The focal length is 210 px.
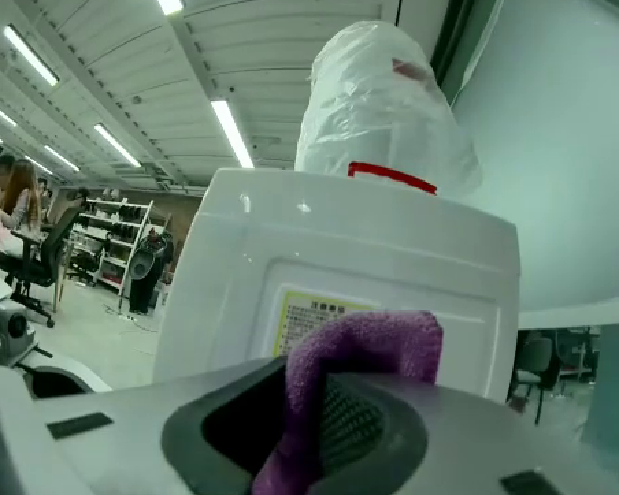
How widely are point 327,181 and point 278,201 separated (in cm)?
4.1

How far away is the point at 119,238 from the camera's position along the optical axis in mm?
3247

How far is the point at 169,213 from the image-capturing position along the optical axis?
3864 mm

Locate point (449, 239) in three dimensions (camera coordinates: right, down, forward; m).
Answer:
(0.104, -0.006, 0.137)

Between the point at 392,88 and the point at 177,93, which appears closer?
the point at 392,88

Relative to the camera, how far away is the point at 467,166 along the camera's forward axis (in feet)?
0.70

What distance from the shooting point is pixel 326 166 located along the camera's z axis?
0.798 feet

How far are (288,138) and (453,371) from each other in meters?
3.02

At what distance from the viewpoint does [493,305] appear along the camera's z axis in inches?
4.78

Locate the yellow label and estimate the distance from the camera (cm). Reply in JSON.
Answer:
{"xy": [318, 309], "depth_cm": 12.8}

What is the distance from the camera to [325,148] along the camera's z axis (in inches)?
9.56

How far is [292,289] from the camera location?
133 mm

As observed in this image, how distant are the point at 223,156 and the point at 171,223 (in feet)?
6.04

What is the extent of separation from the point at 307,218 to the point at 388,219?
58 millimetres

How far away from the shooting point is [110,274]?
3.09 m

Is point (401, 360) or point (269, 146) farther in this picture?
point (269, 146)

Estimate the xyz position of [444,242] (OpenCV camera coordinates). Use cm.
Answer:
(9.8, -0.4, 13.7)

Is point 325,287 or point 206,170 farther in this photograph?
point 206,170
